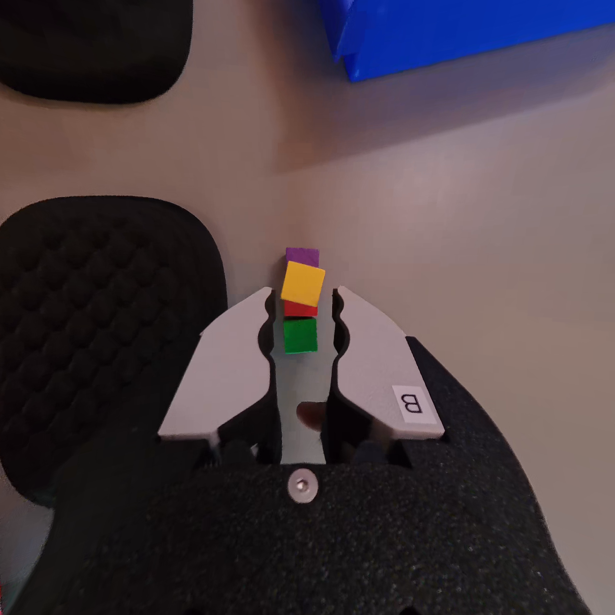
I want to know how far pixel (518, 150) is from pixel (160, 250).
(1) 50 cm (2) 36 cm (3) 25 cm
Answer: 3
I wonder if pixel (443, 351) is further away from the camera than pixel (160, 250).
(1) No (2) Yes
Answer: 2
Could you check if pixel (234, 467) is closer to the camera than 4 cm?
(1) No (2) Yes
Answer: 1
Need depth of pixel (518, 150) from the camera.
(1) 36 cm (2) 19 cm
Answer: 2
